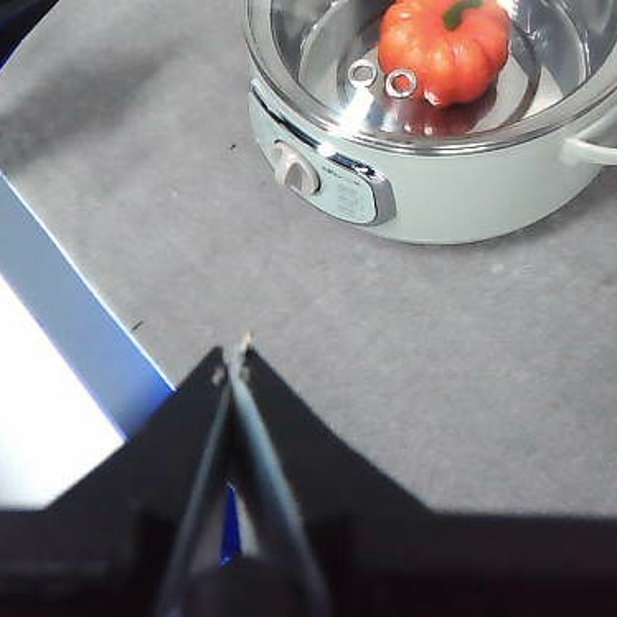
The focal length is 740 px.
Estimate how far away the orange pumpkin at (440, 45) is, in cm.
44.4
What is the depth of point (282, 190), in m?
0.56
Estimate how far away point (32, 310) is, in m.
0.55
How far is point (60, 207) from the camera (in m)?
0.59
